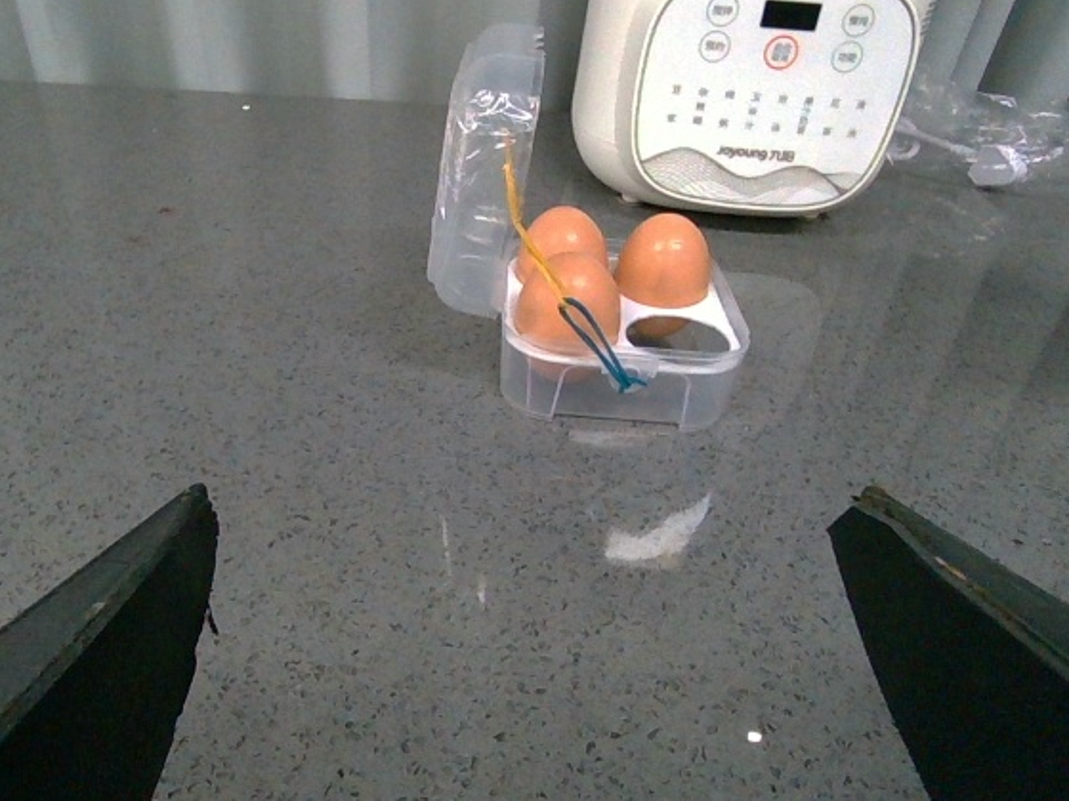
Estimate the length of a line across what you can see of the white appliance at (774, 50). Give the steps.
Real span ≈ 19.4 cm
Edges: (581, 50), (917, 50)
Apparent span = 917 - 581 = 336 px
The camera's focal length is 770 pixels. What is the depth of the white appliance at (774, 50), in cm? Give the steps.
Depth = focal length * real span / apparent span = 770 * 19.4 / 336 = 44.5 cm
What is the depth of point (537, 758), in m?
0.20
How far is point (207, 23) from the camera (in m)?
0.70
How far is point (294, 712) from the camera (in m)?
0.20
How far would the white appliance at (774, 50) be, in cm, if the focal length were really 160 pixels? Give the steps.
Depth = focal length * real span / apparent span = 160 * 19.4 / 336 = 9.2 cm
